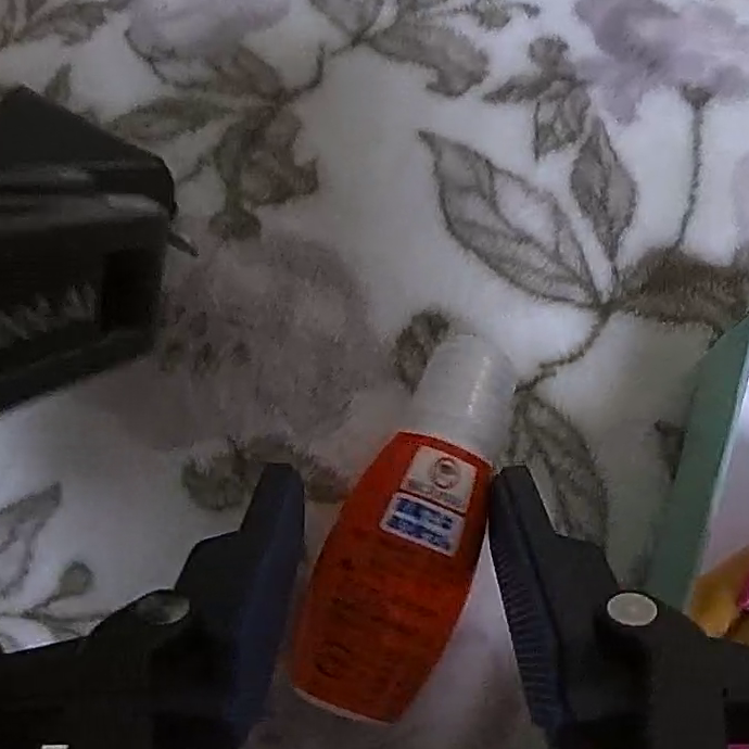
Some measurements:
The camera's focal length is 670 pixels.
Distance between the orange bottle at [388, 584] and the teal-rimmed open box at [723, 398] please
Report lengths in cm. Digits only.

7

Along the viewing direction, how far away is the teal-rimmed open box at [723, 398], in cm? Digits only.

11

